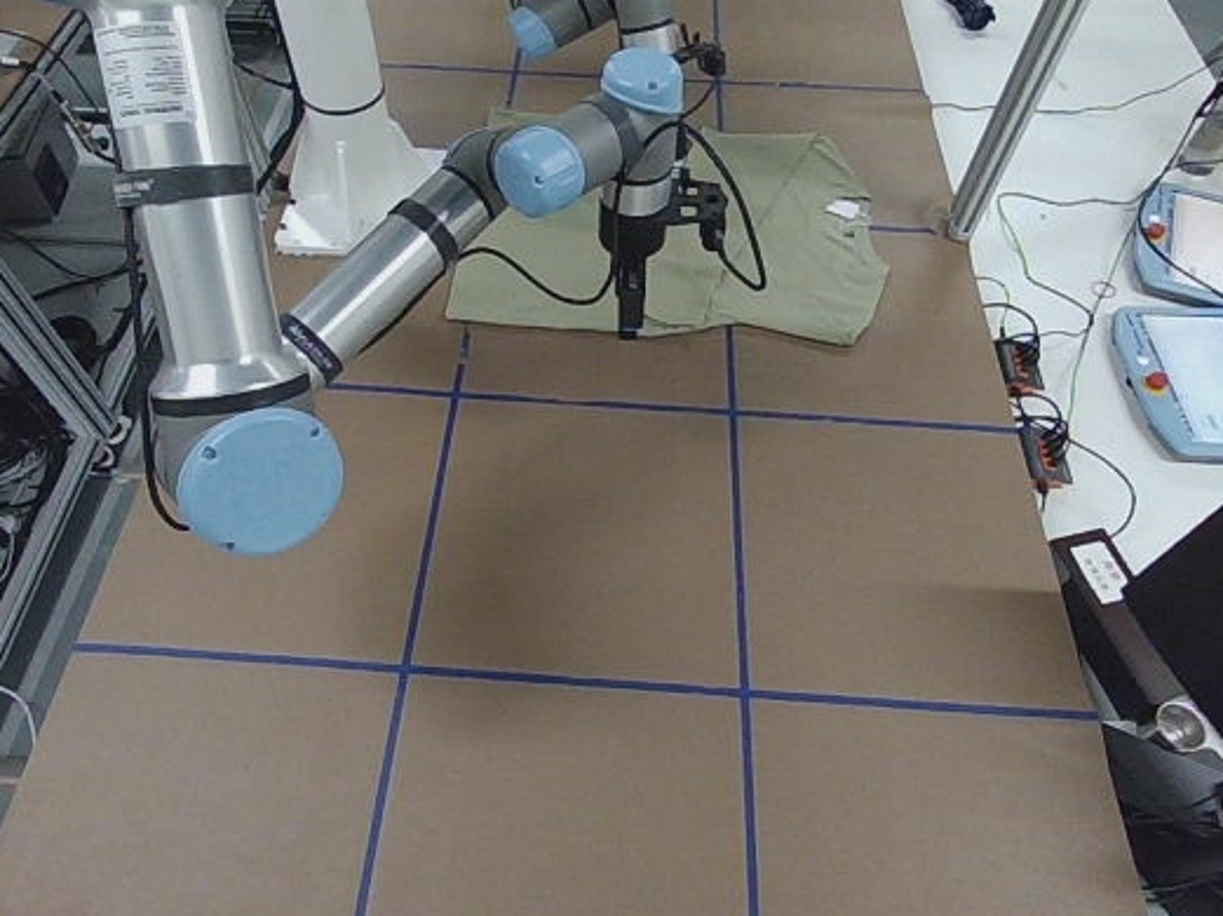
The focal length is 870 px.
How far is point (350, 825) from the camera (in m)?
0.925
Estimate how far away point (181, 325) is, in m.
0.617
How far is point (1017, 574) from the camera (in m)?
1.090
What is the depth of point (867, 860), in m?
0.904
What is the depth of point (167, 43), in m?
0.566
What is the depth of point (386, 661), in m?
1.024
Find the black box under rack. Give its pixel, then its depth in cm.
(29, 186), 242.6 cm
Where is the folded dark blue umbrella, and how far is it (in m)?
(975, 12), 1.966 m
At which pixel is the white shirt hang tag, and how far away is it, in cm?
(841, 207), 147.3 cm
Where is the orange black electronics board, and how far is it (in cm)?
(1045, 440), 128.3 cm
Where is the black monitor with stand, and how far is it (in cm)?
(1203, 658), 92.8 cm
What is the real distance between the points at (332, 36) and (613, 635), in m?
0.877
